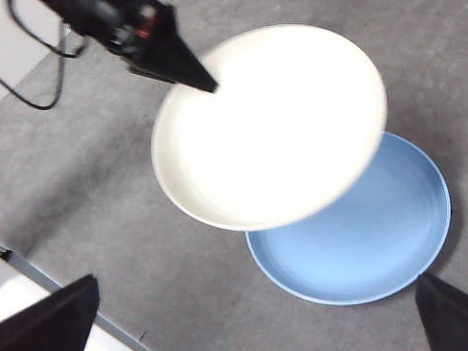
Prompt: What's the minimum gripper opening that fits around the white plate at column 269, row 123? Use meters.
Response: 0.186 m

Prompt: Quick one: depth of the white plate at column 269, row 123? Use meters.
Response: 0.369 m

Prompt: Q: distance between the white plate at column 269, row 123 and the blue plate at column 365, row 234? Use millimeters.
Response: 152 mm

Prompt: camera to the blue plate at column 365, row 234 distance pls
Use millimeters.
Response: 428 mm

